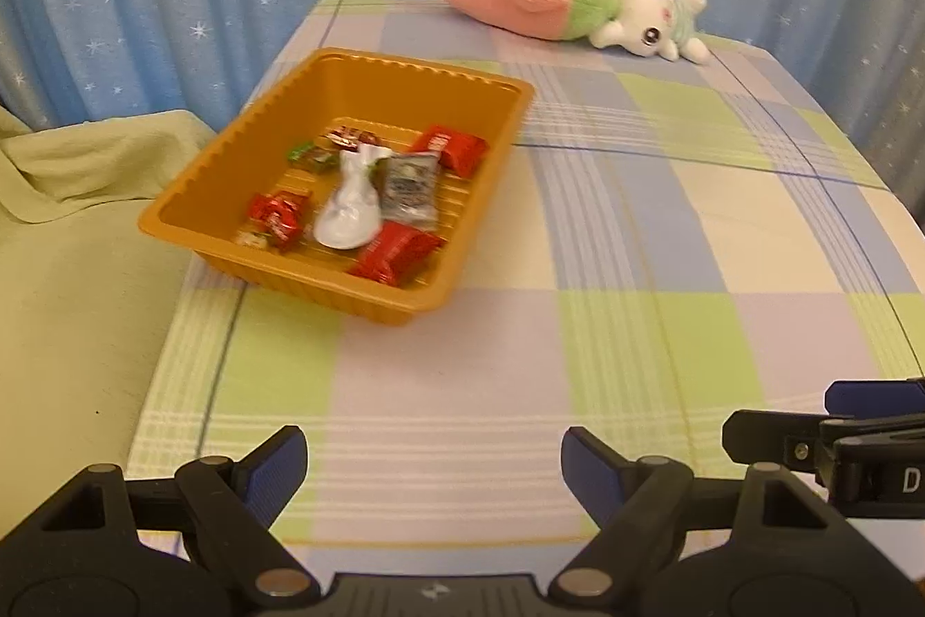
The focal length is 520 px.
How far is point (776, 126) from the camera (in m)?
0.54
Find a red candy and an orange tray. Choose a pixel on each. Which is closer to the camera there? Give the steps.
Red candy: pixel (392, 257), depth: about 33.0 cm
Orange tray: pixel (392, 98), depth: about 45.8 cm
Comparison: 33.0 < 45.8
Closer to the camera: red candy
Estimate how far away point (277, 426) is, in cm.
29.2
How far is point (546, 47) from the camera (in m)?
0.61
